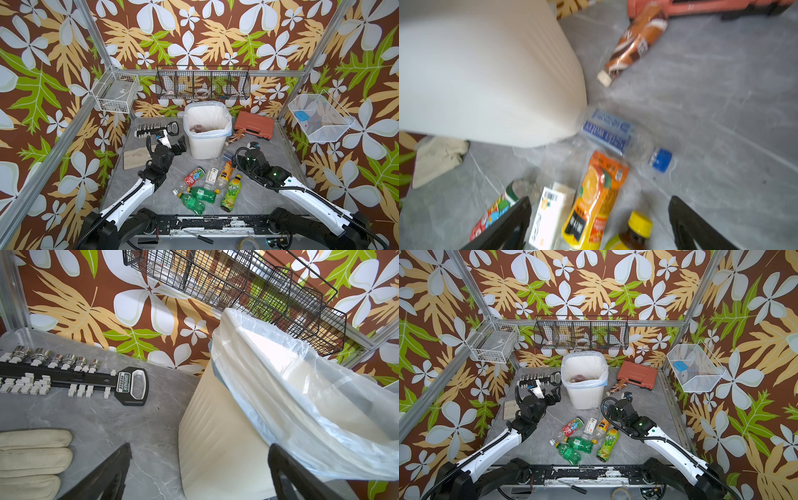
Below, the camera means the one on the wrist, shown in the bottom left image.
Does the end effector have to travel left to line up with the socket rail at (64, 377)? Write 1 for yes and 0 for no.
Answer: 1
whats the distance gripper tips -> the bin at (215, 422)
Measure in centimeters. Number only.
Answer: 10.5
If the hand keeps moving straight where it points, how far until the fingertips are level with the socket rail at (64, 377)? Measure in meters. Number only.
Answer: 0.230
